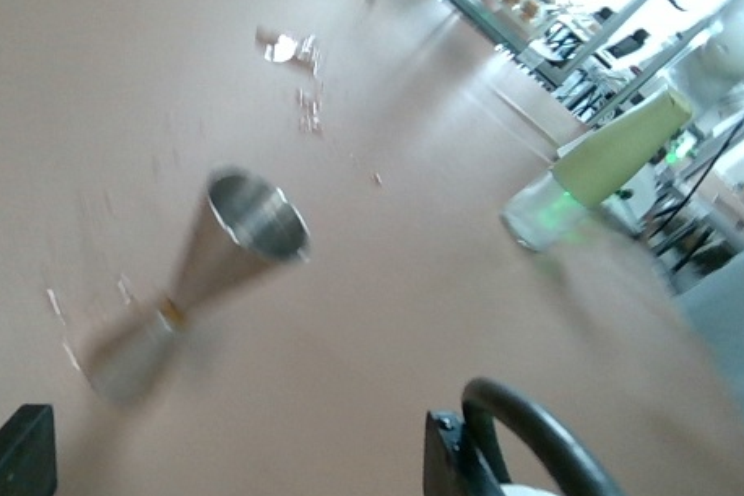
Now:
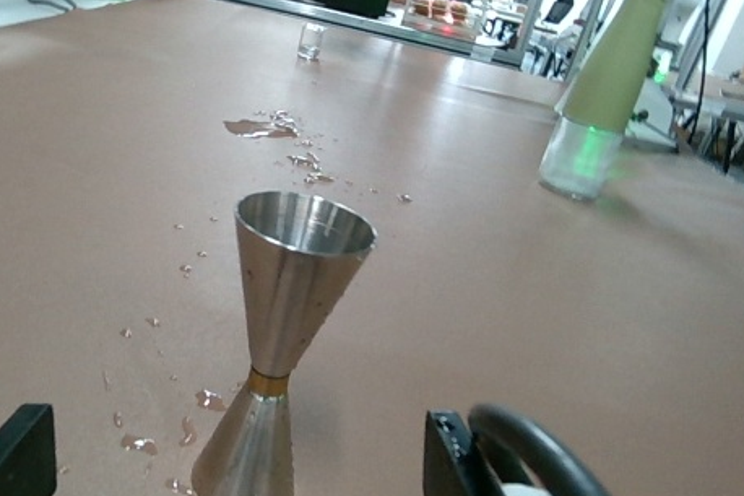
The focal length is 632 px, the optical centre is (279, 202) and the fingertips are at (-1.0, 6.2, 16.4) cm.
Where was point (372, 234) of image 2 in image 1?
[307, 242]
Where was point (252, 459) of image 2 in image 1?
[137, 358]
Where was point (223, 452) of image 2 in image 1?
[116, 345]
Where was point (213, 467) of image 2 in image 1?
[104, 351]
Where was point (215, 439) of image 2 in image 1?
[114, 332]
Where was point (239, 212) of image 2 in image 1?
[210, 184]
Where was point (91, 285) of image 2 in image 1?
[70, 142]
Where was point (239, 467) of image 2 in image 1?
[124, 361]
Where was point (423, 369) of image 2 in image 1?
[313, 345]
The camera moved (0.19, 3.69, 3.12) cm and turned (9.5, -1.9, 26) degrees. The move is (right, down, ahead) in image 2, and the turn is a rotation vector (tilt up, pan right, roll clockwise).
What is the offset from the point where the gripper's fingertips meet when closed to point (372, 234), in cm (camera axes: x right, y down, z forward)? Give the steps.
In image 1: (307, 242)
Lens distortion: small
With the camera's turn undone = (307, 242) rotated by (-9.5, 1.9, -26) degrees = (367, 324)
Disparity in y = 324 - 234 = 90 px
Pixels from centre = 324 - 202 = 122 px
Depth = (focal length * move down - pixels from centre * move ahead) / disparity = (632 * 3.69 - 122 * 3.12) / 90 = (2332.08 - 380.64) / 90 = 1951.44 / 90 = 21.7 cm
Right of the camera = (x - centre x) * depth / focal length = (372 - 279) * 21.7 / 632 = 3.2 cm
Down from the camera = (y - centre y) * depth / focal length = (234 - 202) * 21.7 / 632 = 1.1 cm
Offset = (right, down, depth) - fingertips = (3.2, 1.1, 21.7) - (-1.0, 6.2, 16.4) = (4.2, -5.1, 5.3) cm
Between the fingers? no
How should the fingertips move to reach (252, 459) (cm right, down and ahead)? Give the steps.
In image 1: (137, 358)
Lens distortion: small
With the camera's turn undone = (137, 358) rotated by (-9.5, 1.9, -26) degrees = (262, 516)
Disparity in y = 516 - 459 = 57 px
Pixels from centre = 516 - 202 = 314 px
Depth = (focal length * move down - pixels from centre * move ahead) / disparity = (632 * 3.69 - 314 * 3.12) / 57 = (2332.08 - 979.68) / 57 = 1352.4 / 57 = 23.7 cm
Right of the camera = (x - centre x) * depth / focal length = (252 - 279) * 23.7 / 632 = -1.0 cm
Down from the camera = (y - centre y) * depth / focal length = (459 - 202) * 23.7 / 632 = 9.6 cm
Offset = (right, down, depth) - fingertips = (-1.0, 9.6, 23.7) - (-1.0, 6.2, 16.4) = (0.0, 3.4, 7.3) cm
Between the fingers? no
